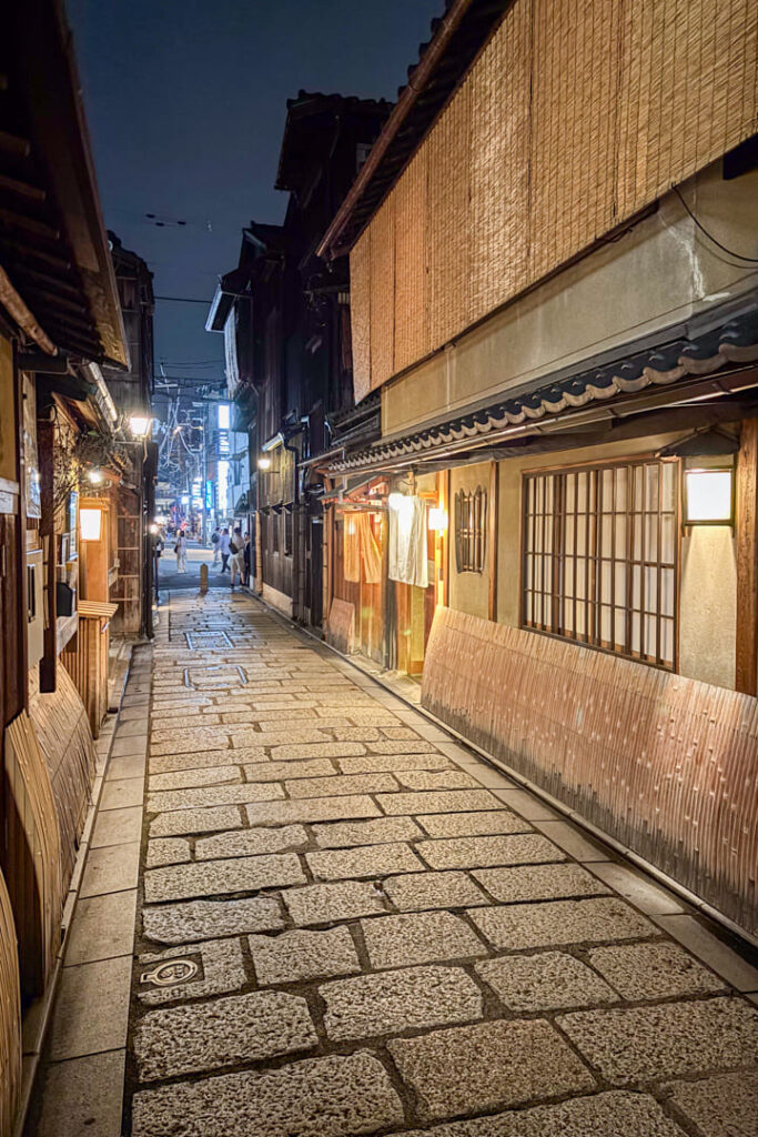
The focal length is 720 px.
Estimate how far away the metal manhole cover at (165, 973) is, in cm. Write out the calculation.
Edges: (140, 981), (198, 965)
Physical span ~ 41.5 cm
Span in the image = sqrt((198 - 140)**2 + (981 - 965)**2) = 60 px
Distance = focal length * physical span / span in the image = 720 * 41.5 / 60 = 498.0 cm
